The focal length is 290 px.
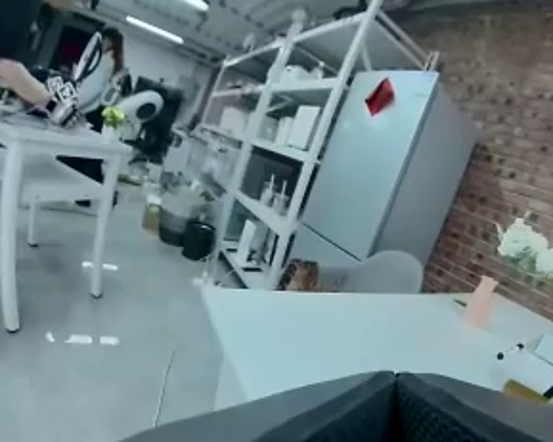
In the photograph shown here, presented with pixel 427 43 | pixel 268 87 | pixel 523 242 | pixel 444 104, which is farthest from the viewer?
pixel 268 87

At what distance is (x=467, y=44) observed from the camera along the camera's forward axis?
1.467m

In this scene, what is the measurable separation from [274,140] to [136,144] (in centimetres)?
394.4

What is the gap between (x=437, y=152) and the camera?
45.12 inches

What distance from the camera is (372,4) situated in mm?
1341

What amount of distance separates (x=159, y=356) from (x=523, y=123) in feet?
7.052

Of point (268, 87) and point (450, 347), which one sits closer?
point (450, 347)

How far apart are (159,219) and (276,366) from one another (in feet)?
8.093

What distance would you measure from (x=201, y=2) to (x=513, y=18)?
3792mm

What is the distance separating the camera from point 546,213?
0.953 m

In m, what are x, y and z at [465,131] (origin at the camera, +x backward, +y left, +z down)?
(-1.200, -0.910, -0.477)

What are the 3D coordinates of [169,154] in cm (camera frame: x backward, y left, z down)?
(-454.4, 163.4, -98.3)

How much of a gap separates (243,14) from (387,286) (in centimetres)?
483.1

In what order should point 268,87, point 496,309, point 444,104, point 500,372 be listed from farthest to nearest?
point 268,87, point 444,104, point 496,309, point 500,372

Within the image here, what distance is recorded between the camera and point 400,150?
42.51 inches

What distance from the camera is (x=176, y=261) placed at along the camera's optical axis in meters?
2.348

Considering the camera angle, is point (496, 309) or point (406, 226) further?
point (406, 226)

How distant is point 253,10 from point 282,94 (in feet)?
9.261

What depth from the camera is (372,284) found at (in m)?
1.074

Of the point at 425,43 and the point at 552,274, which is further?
the point at 425,43

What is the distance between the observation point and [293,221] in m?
1.607

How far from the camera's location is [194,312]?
1.745 metres

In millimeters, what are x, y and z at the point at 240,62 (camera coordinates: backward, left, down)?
(-3322, 515, -1825)
